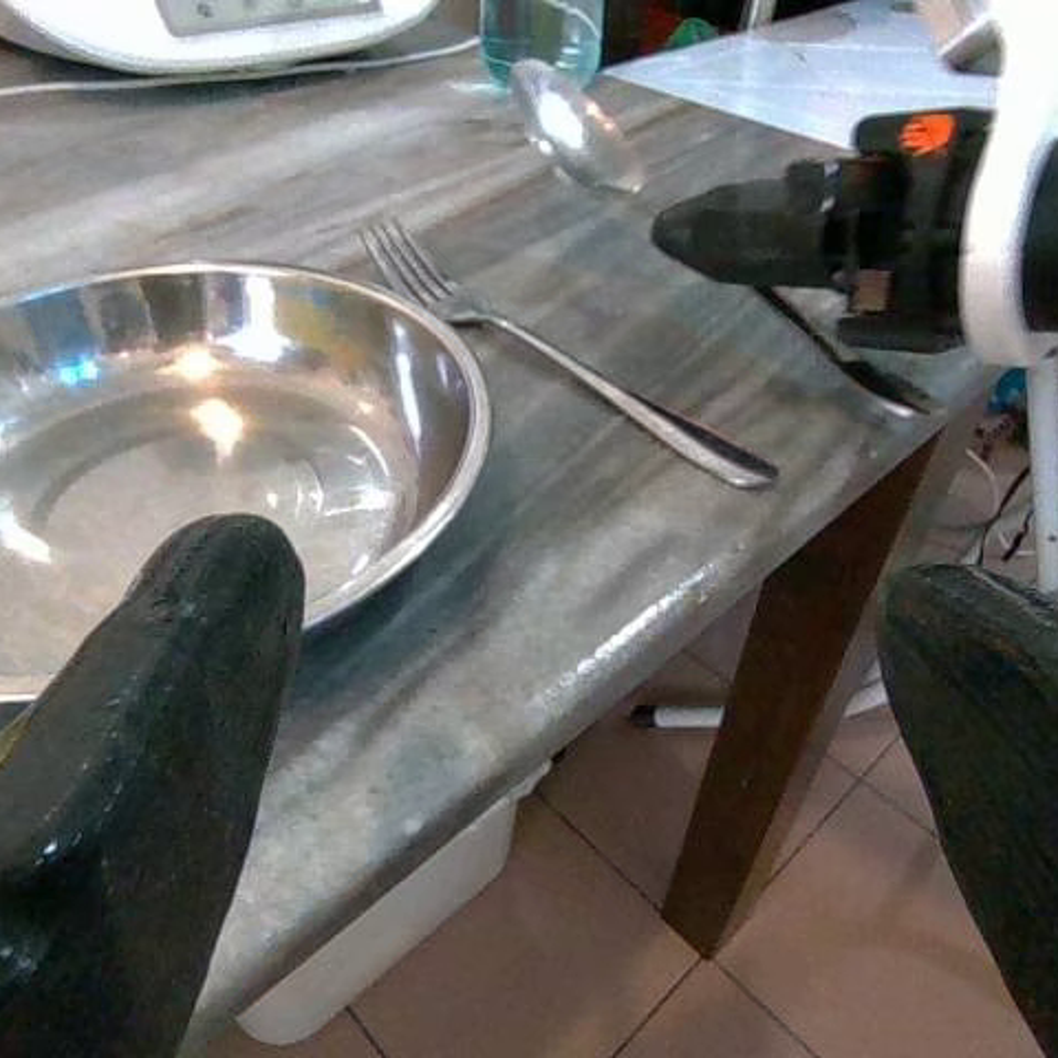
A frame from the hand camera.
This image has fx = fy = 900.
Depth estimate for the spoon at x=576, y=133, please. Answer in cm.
Its depth is about 30.5 cm.
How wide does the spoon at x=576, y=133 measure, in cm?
2.3 cm
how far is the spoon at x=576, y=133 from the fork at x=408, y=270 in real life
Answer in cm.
Best guess: 7.8 cm.
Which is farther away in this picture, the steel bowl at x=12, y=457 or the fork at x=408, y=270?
The fork is deeper.
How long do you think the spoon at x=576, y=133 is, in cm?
Approximately 6.0 cm.
